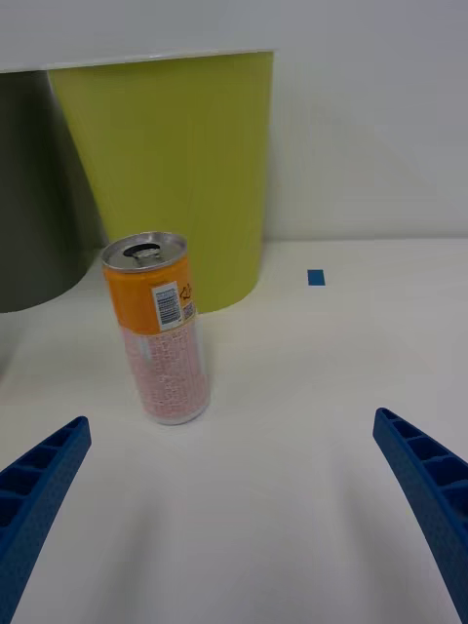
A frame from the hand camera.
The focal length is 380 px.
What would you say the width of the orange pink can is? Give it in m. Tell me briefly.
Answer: Just about 0.047 m.
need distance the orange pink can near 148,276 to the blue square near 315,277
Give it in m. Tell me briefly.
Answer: About 0.281 m apart.
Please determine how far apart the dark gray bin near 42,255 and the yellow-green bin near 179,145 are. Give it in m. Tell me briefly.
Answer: About 0.217 m apart.
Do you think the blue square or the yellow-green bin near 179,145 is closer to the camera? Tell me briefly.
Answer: That's the yellow-green bin.
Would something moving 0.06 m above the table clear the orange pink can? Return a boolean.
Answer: False
